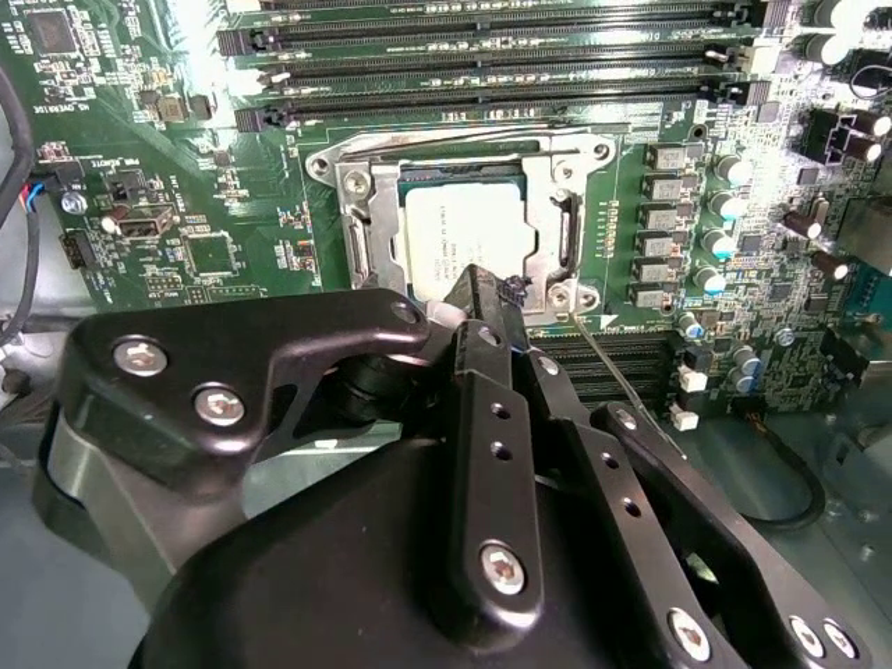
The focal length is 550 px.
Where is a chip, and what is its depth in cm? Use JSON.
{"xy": [50, 28], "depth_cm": 16.3}
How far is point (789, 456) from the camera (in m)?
0.212
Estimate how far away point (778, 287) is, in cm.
21.0
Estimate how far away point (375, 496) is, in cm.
7.3
